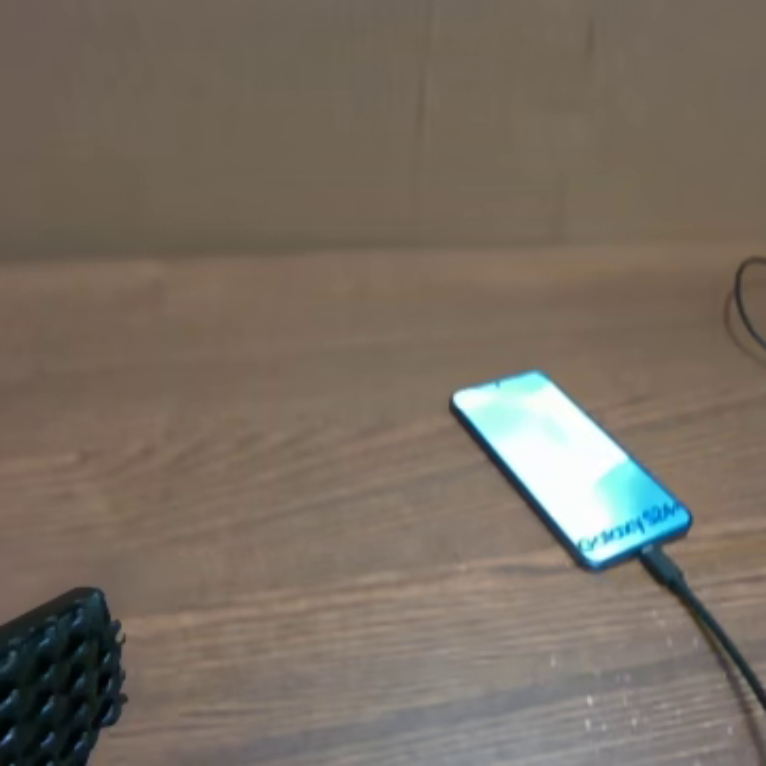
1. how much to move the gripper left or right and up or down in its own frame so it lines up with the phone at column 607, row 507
0.088 meters to the right / 0.159 meters down
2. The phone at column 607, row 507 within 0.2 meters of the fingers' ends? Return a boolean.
False
